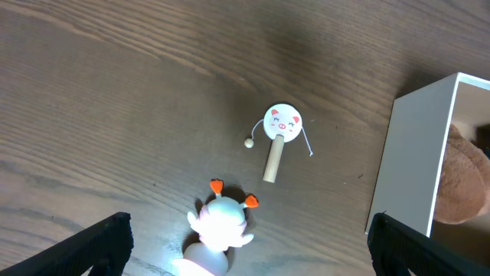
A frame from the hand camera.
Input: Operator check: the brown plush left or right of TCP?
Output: Right
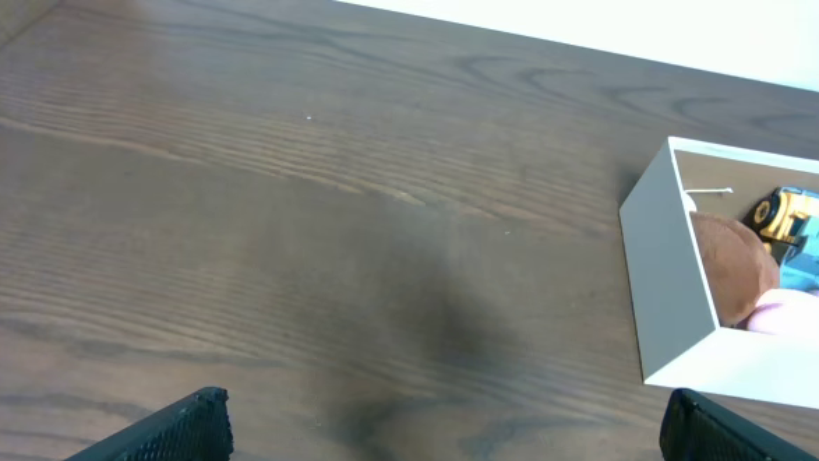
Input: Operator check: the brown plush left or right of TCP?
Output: Right
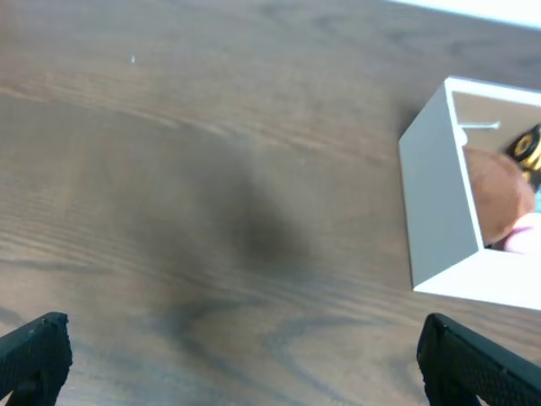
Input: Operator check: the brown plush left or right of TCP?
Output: Right
